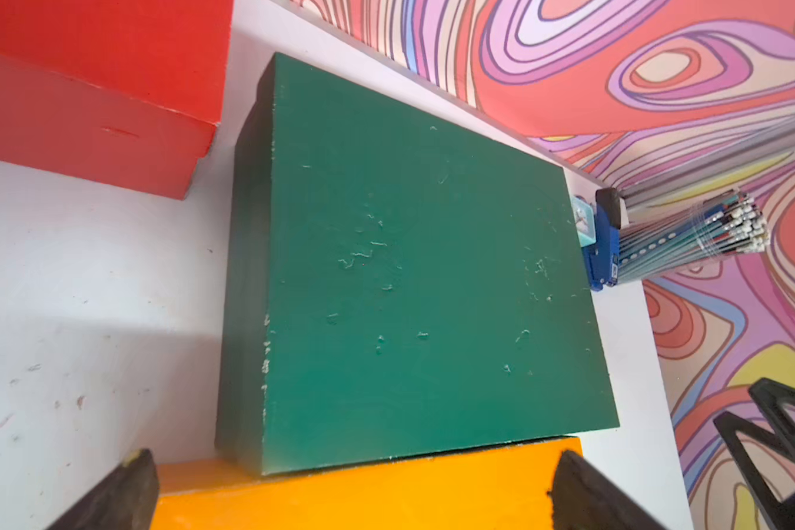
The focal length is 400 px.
**Question:** Is 100 mm more than the distance from the fingertips to the red shoebox? (Y/N)
**Answer:** N

